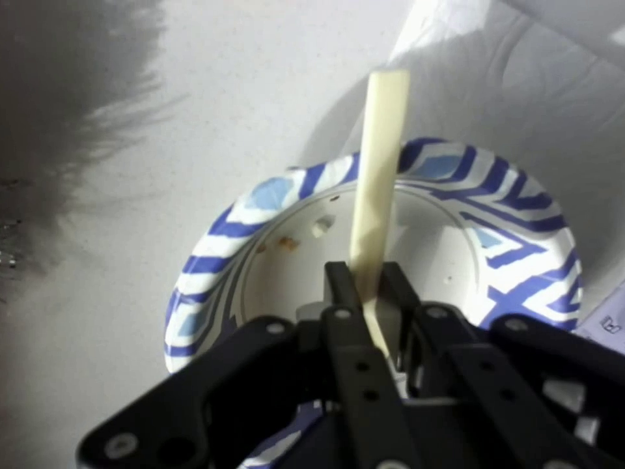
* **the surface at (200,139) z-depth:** 16.1 cm
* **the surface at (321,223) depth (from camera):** 18.3 cm
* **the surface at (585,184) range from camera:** 20.2 cm
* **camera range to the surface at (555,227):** 16.1 cm
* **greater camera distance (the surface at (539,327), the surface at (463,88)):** the surface at (463,88)
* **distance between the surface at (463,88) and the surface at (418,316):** 8.6 cm
